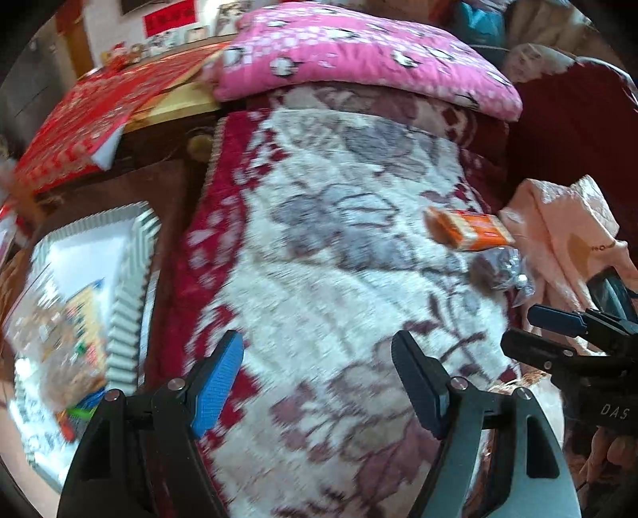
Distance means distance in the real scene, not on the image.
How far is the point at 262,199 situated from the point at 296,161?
71 mm

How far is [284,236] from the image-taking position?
0.216 metres

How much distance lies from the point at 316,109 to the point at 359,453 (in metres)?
0.415

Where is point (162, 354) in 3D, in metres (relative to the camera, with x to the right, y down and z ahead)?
(-0.149, 0.082, 0.190)

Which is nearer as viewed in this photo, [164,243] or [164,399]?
[164,399]

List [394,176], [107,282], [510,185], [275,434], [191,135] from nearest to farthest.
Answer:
[275,434] → [107,282] → [394,176] → [510,185] → [191,135]

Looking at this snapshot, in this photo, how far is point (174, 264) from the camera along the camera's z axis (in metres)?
0.230

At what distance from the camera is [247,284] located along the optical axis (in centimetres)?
20.9

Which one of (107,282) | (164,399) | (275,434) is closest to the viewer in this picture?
(164,399)

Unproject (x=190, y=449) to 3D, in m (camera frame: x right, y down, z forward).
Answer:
(-0.033, 0.047, 0.044)

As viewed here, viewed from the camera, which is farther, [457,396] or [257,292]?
[257,292]

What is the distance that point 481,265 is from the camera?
22.1cm

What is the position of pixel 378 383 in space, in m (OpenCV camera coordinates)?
(0.048, 0.091, 0.175)

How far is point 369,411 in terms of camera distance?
0.536 ft

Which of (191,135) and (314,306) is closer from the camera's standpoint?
(314,306)

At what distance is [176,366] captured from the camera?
18.2cm

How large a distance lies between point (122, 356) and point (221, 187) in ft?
0.728

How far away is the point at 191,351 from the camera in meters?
0.186

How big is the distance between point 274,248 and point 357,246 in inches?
2.90

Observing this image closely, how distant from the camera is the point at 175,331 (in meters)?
0.198

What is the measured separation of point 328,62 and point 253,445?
0.458m

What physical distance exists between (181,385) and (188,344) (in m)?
0.140

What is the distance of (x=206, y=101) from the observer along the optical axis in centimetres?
35.0
